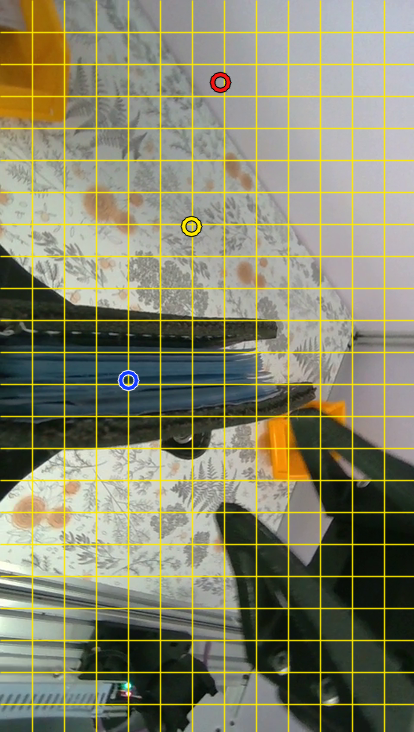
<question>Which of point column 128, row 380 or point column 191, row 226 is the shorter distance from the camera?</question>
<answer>point column 128, row 380</answer>
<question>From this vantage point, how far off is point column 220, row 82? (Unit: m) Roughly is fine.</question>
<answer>approx. 0.55 m</answer>
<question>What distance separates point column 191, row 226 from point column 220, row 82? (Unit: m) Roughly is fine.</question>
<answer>approx. 0.21 m</answer>
